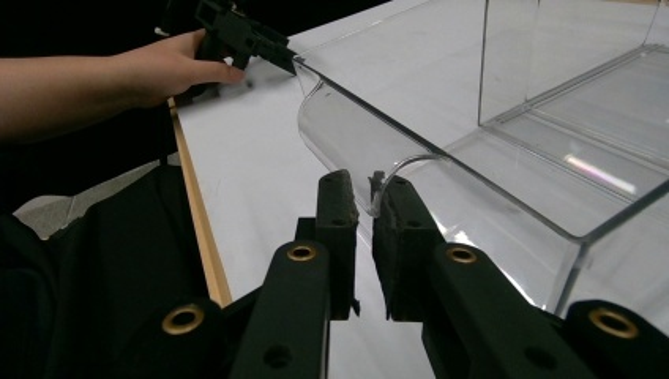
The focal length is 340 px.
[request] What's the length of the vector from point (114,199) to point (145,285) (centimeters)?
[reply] roughly 15.1 centimeters
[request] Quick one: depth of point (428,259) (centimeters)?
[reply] roughly 7.7 centimeters
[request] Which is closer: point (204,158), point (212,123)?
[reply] point (204,158)
